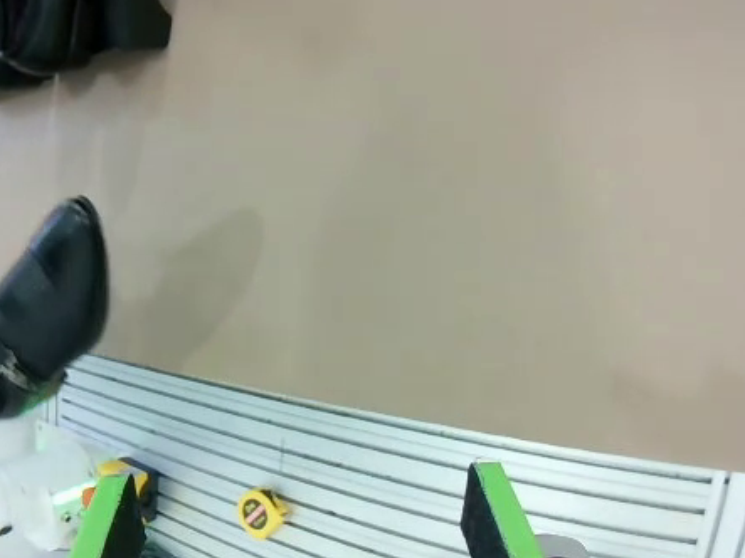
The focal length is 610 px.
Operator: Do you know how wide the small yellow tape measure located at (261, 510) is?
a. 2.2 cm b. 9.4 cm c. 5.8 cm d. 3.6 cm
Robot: c. 5.8 cm
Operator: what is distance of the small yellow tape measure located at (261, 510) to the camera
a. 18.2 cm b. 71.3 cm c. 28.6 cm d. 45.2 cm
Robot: b. 71.3 cm
